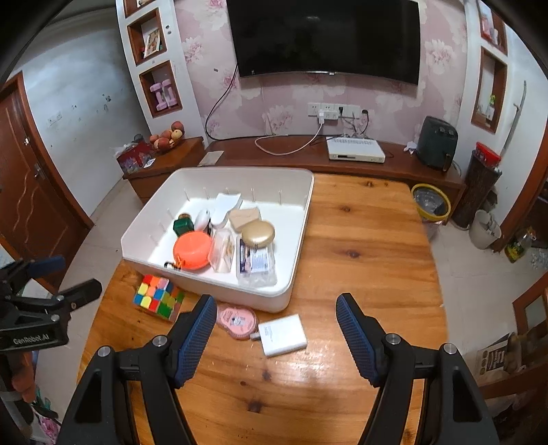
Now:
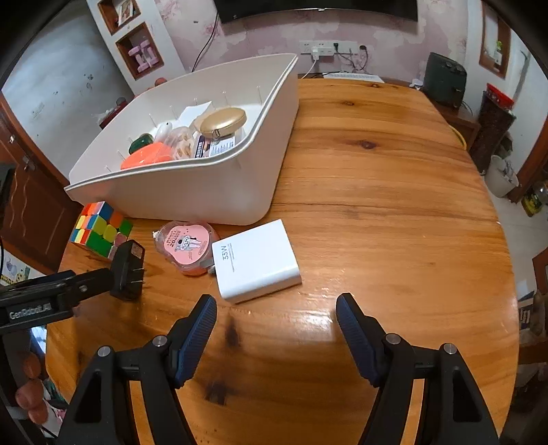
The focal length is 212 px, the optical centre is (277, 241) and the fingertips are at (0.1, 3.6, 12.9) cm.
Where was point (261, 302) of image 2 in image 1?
[284, 356]
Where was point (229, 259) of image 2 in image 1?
[269, 335]
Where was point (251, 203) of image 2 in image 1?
[281, 304]
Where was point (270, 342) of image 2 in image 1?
[288, 377]
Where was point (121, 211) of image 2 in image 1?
[178, 286]
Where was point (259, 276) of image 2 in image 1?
[286, 345]
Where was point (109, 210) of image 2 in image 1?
[171, 286]
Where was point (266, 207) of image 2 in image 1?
[287, 303]
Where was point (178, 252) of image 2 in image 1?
[232, 326]
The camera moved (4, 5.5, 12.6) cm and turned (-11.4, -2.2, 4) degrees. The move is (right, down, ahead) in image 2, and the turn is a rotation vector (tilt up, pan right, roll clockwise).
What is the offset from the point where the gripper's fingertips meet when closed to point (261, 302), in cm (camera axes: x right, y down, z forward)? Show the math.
Match in image 1: (284, 356)
Lens distortion: too large to triangulate
Estimated depth ~ 15.2 cm
Right of the camera = (x - centre x) * depth / focal length = (261 - 277) * 15.2 / 212 = -1.1 cm
Down from the camera = (y - centre y) * depth / focal length = (302 - 241) * 15.2 / 212 = 4.4 cm
From the fingertips = (right, down, depth) - fingertips = (-1.1, 4.4, 15.2) - (0.1, 3.6, 12.9) = (-1.2, 0.8, 2.3) cm
Is that point where the fingertips would close? no
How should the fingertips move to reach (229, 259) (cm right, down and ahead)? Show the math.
Match in image 1: (269, 335)
Lens distortion: small
Without the rotation = (269, 335) rotated by (11.4, 2.2, -4) degrees = (282, 288)
Shift in x = 282 - 229 = 53 px
Pixels from centre = 282 - 277 = 5 px
Depth = (focal length * move right - pixels from centre * move ahead) / shift = (212 * 4 - 5 * 12.6) / 53 = (848 - 63) / 53 = 785 / 53 = 14.8 cm
Right of the camera = (x - centre x) * depth / focal length = (229 - 277) * 14.8 / 212 = -3.4 cm
Down from the camera = (y - centre y) * depth / focal length = (259 - 241) * 14.8 / 212 = 1.3 cm
From the fingertips = (right, down, depth) - fingertips = (-3.4, 1.3, 14.8) - (0.1, 3.6, 12.9) = (-3.5, -2.3, 1.9) cm
Is that point where the fingertips would close? no
